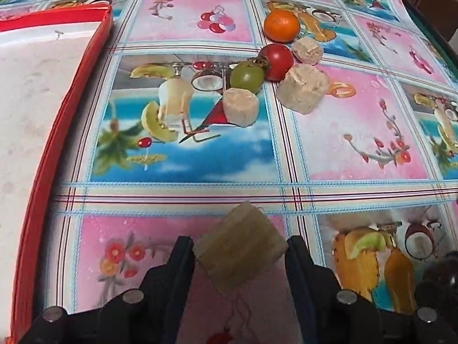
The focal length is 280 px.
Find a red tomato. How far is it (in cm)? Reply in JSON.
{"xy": [276, 56], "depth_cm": 20.0}
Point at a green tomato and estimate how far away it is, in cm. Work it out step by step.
Pixel: (248, 75)
Opposite edges: (231, 71), (263, 80)
Size in pixels = √((263 - 231)² + (80 - 71)²) = 33 px
Actual size ≈ 2.4 cm
Depth = focal length × actual size / size in pixels = 280 × 2.4 / 33 = 20.4 cm
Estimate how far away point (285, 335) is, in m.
0.130
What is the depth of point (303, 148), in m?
0.194
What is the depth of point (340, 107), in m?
0.222
